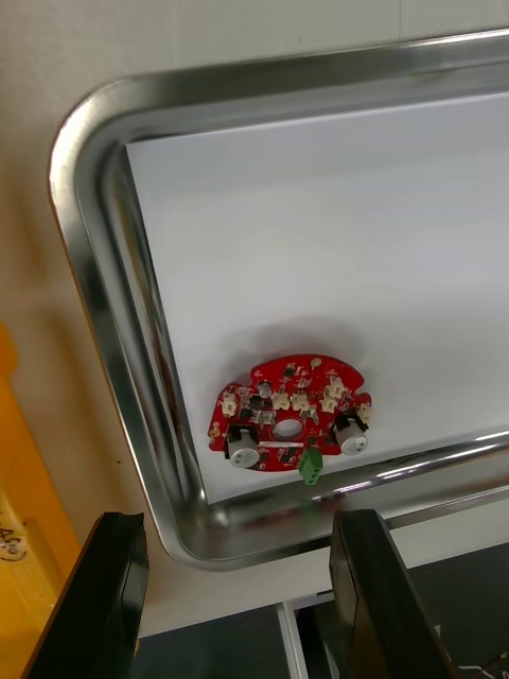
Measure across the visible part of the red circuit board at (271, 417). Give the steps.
Actual size ≈ 8.6 cm
Opposite edges: (210, 437), (357, 391)
Apparent size = √((357 − 210)² + (437 − 391)²) = 154 px
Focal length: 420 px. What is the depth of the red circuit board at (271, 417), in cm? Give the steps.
Distance = focal length × actual size / apparent size = 420 × 8.6 / 154 = 23.5 cm
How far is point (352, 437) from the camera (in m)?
0.231
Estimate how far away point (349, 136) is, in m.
0.188
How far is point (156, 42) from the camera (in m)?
0.165
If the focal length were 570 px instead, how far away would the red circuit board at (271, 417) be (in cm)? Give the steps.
Distance = focal length × actual size / apparent size = 570 × 8.6 / 154 = 31.8 cm
